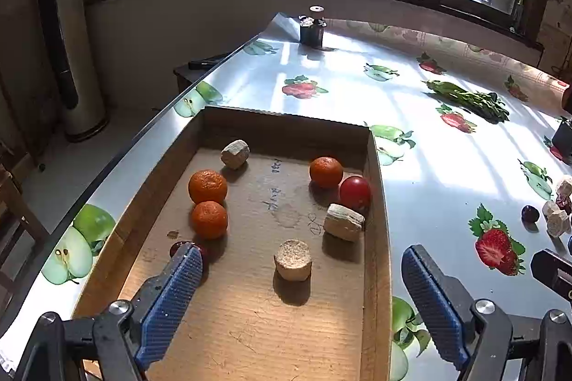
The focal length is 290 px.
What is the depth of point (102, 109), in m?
1.581
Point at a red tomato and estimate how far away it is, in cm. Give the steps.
Location: (353, 190)
Endpoints: (340, 186), (370, 198)
Size in the image = √((370 − 340)² + (198 − 186)²) = 32 px
Actual size ≈ 3.1 cm
Depth = focal length × actual size ÷ size in the image = 290 × 3.1 ÷ 32 = 28.1 cm
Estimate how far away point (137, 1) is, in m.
1.226
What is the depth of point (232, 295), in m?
0.196
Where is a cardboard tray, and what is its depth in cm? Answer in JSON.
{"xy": [273, 359], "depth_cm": 16.2}
